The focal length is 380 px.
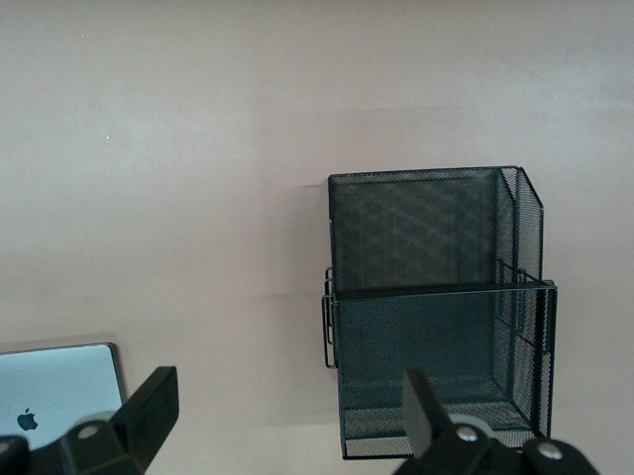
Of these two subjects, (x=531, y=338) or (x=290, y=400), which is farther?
(x=290, y=400)

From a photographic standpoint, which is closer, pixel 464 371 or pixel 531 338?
pixel 531 338

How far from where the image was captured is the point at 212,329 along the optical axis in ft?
1.91

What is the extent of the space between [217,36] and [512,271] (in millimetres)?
512

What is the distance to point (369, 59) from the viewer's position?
523mm

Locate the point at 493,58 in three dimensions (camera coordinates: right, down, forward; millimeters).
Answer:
(240, -249, 524)

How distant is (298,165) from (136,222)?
25.1 cm

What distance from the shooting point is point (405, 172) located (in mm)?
545

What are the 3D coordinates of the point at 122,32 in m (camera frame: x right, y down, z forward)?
(-0.268, -0.282, 0.516)

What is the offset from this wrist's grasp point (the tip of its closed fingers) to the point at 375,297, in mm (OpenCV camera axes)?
(71, 3, 246)

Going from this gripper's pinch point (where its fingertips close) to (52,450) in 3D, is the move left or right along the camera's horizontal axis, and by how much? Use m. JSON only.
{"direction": "left", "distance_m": 0.063}

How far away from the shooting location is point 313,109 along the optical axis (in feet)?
1.75

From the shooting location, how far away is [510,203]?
501 mm

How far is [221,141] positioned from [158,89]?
110 millimetres

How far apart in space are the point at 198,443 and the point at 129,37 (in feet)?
2.02

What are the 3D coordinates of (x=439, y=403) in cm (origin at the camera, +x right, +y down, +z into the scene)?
(3.9, 5.3, 12.3)

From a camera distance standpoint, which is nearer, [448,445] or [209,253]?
[448,445]

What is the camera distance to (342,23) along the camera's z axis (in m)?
0.52

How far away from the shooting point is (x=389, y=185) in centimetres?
54.8

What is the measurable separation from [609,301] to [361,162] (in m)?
0.43

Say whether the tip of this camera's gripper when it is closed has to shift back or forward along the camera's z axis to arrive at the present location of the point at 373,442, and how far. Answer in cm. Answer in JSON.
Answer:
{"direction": "forward", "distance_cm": 30.1}

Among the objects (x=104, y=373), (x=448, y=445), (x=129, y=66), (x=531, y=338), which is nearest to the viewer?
(x=448, y=445)

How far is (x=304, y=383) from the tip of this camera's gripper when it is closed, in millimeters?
464

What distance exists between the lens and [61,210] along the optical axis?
1.813 feet

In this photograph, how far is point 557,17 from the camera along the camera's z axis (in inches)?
20.34

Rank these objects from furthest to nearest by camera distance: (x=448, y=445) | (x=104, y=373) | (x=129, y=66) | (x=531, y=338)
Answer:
(x=104, y=373), (x=129, y=66), (x=531, y=338), (x=448, y=445)

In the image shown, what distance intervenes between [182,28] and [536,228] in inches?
20.53
